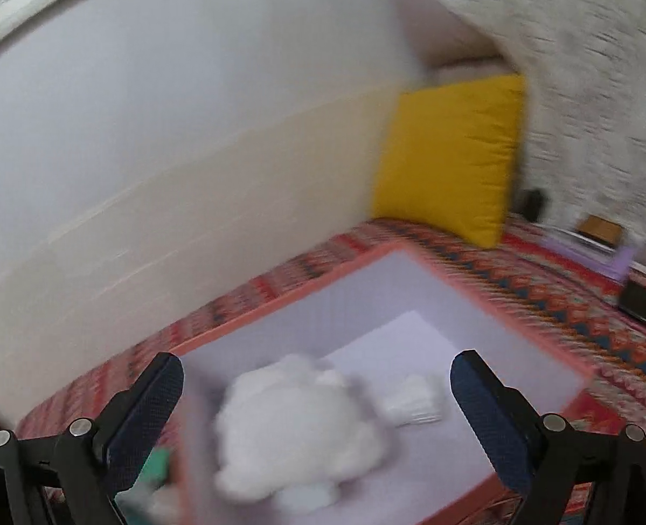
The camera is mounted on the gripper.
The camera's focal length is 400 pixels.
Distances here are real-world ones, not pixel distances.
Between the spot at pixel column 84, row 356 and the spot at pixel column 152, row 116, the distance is fifty-three centimetres.
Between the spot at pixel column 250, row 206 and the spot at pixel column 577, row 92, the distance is sixty-eight centimetres.
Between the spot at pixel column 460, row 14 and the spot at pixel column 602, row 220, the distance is forty-eight centimetres.
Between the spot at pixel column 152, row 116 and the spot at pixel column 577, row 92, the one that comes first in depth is the spot at pixel column 577, row 92.
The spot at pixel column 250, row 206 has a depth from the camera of eighty-two centimetres.
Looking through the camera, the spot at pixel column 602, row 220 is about fifty-seven centimetres away.
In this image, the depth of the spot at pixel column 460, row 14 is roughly sixty-four centimetres.
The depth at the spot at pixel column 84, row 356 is seventy-four centimetres.
